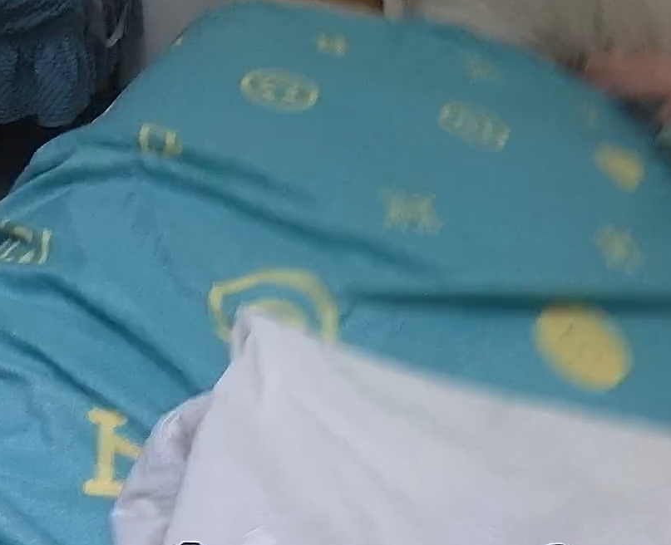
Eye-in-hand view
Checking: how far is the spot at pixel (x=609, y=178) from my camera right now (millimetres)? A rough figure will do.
636
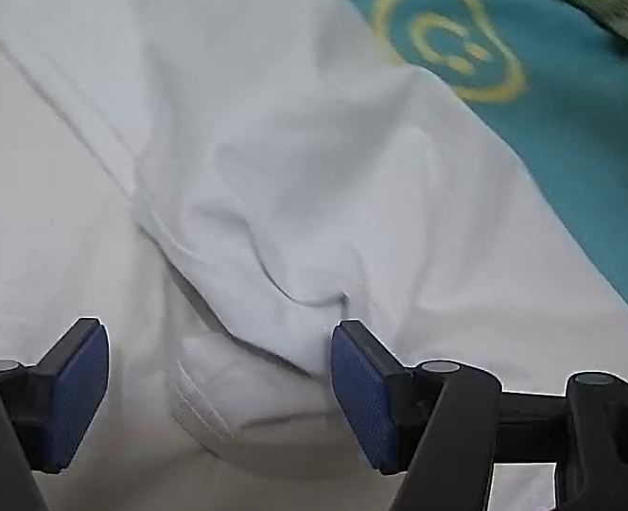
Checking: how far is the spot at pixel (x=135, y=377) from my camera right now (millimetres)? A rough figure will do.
193
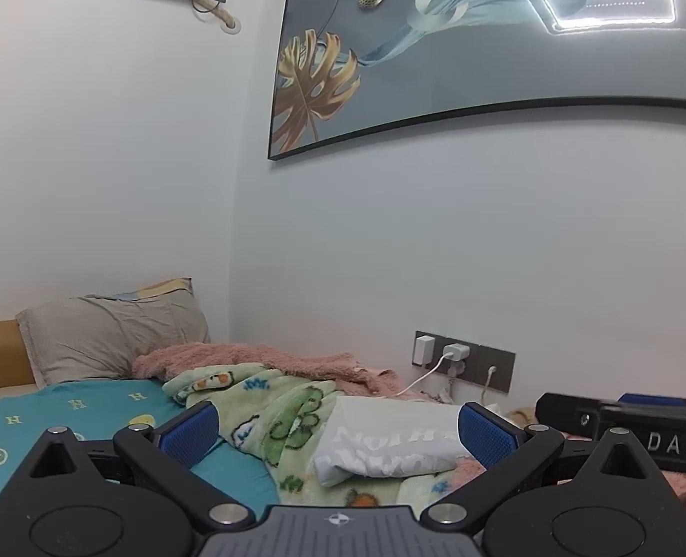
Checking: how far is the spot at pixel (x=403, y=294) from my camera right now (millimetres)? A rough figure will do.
916
